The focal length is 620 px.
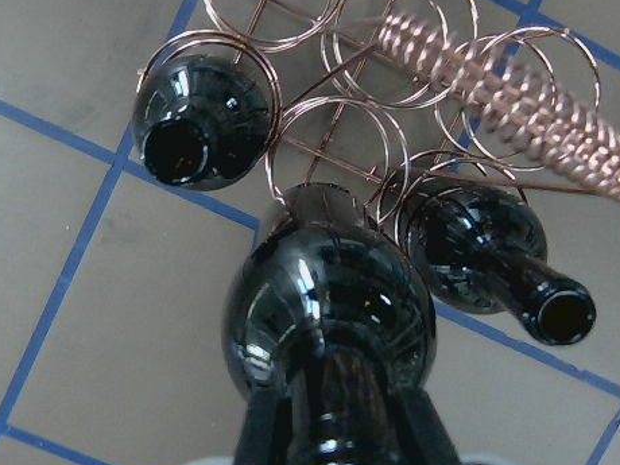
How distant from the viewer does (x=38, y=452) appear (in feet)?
1.699

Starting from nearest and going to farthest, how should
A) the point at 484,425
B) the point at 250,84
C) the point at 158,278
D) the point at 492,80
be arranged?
the point at 492,80 < the point at 250,84 < the point at 158,278 < the point at 484,425

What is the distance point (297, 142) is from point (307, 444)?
1.212 feet

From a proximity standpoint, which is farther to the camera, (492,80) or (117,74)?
(117,74)

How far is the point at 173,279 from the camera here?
497 mm

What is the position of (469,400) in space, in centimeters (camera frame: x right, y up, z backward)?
(13.5, -14.3, -54.2)

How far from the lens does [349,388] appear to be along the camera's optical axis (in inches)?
5.67

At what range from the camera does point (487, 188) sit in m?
0.349

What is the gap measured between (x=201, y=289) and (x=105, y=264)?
0.077 m

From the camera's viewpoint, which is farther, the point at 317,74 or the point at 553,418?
the point at 553,418

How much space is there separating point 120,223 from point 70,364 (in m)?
0.124

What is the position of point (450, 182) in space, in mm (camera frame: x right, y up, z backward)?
(85, 30, -377)

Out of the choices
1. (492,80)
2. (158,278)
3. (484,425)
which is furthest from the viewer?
(484,425)

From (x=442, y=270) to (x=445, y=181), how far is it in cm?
6.5

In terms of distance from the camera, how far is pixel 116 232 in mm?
485

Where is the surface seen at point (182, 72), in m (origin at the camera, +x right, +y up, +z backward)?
(-0.063, 0.080, -0.304)

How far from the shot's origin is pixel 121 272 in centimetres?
49.2

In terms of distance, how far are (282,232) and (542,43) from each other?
35.2 centimetres

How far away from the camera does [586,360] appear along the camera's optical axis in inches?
21.41

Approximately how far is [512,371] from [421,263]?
0.761ft

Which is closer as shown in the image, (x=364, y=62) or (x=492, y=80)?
(x=492, y=80)

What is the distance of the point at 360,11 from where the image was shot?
46.4cm

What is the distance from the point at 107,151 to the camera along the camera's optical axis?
0.471 metres
